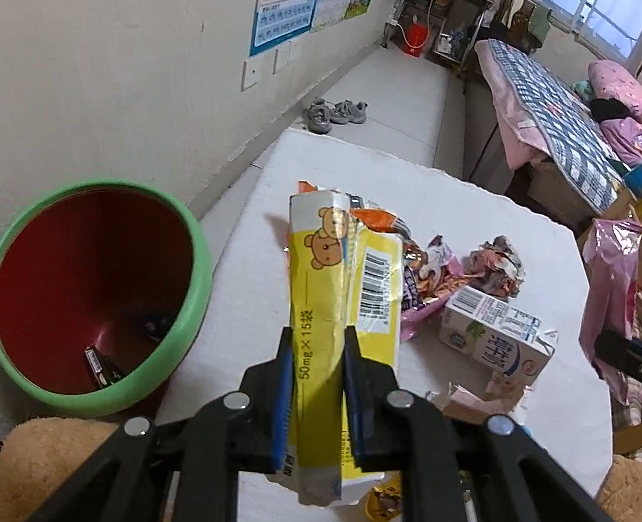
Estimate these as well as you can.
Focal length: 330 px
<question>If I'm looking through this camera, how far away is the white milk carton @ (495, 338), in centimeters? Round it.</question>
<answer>It's 25 centimeters away.</answer>
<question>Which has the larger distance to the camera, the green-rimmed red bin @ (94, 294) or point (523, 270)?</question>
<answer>The green-rimmed red bin @ (94, 294), by depth.</answer>
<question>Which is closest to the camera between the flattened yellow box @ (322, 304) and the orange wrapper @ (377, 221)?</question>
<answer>The flattened yellow box.</answer>
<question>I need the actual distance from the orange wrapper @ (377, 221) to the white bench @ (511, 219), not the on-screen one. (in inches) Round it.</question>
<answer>About 11 inches.</answer>
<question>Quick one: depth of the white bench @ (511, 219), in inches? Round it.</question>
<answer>Roughly 17 inches.</answer>
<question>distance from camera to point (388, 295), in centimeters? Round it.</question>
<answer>Close to 14 centimeters.</answer>
